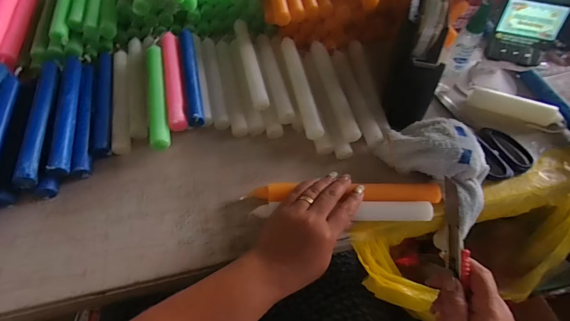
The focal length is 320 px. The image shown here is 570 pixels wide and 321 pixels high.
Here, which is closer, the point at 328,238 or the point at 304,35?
the point at 328,238

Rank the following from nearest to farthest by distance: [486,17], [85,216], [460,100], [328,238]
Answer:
1. [328,238]
2. [85,216]
3. [486,17]
4. [460,100]

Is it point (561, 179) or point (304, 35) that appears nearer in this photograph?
point (561, 179)

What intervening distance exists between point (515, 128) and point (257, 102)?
37.6cm

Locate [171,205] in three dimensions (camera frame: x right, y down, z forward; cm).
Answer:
(-13.2, 5.3, 37.1)

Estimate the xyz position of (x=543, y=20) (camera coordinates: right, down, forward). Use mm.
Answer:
(330, -179, 406)

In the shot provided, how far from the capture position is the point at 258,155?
41.7 cm

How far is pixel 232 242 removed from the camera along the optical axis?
0.35 m

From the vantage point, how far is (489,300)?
0.974ft

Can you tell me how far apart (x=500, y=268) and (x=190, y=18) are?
65.3 cm

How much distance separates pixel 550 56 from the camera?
75.1 centimetres

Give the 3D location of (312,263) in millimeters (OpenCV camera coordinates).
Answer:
(27, 101, 313)

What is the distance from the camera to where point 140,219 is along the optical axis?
361 mm

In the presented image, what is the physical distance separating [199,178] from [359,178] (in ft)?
0.66

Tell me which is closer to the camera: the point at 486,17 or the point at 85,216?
the point at 85,216

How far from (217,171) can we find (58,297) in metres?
0.21

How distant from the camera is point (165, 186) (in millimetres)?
383

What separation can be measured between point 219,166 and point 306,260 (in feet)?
0.55

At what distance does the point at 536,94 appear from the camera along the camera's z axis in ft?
1.60

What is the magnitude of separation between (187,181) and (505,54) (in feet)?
1.50

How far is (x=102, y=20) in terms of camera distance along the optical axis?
48.4cm

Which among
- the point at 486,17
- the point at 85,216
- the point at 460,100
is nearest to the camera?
the point at 85,216

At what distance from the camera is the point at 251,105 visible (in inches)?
17.27
